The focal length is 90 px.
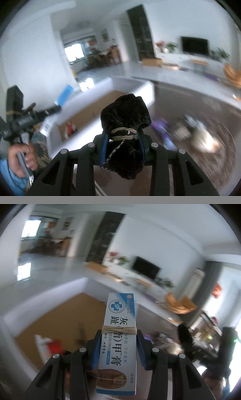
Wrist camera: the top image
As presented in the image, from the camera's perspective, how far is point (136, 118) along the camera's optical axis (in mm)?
106

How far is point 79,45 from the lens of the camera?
3610 millimetres

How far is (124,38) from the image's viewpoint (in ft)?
10.717

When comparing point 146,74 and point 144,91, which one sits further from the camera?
point 146,74

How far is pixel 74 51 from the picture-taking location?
359.5 cm

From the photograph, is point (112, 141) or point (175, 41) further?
point (175, 41)

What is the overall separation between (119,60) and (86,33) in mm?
2389

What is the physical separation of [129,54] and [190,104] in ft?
12.735

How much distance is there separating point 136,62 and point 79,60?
2.779 m

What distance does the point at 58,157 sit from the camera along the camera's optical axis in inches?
2.14

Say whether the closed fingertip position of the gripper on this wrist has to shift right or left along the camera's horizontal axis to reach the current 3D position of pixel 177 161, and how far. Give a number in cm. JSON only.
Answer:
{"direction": "right", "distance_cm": 4.5}

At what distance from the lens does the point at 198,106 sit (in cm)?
33.6

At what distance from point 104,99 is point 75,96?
0.181 m

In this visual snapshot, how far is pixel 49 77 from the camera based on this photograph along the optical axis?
134.6 centimetres

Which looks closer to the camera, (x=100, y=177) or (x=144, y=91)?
(x=100, y=177)

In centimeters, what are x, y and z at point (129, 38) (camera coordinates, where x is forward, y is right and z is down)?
(313.8, 32.1, -266.3)

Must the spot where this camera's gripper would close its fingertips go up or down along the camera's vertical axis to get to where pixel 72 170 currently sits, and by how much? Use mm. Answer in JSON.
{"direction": "down", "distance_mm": 20}

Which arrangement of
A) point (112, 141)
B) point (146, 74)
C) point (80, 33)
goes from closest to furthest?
point (112, 141), point (146, 74), point (80, 33)

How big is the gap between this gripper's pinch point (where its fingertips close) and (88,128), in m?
0.176

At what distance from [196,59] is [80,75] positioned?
446.2 centimetres

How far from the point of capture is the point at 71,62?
3.727 m

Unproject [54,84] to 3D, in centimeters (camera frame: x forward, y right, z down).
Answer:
(145.3, -133.4, -37.5)

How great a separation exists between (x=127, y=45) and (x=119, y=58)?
29.97 inches

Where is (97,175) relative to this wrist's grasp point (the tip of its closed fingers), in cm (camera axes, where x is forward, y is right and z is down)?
(8.2, -7.4, 18.1)

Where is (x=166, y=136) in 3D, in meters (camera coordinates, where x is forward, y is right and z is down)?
(0.265, 0.144, 0.108)

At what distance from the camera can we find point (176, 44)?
2.022m

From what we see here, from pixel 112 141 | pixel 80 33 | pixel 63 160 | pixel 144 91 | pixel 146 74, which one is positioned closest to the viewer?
pixel 63 160
